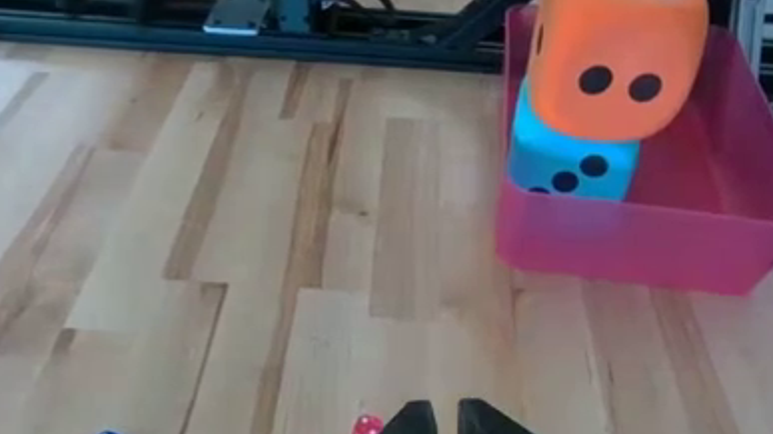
Q: With the camera's leftward direction counted as positive, is the sideways correction the gripper needs to line up with the teal die at (558, 165) positive or negative?
A: negative
Q: Which of the orange die at (620, 27) or the teal die at (558, 165) survives longer if the picture is cropped downward from its top?
A: the teal die
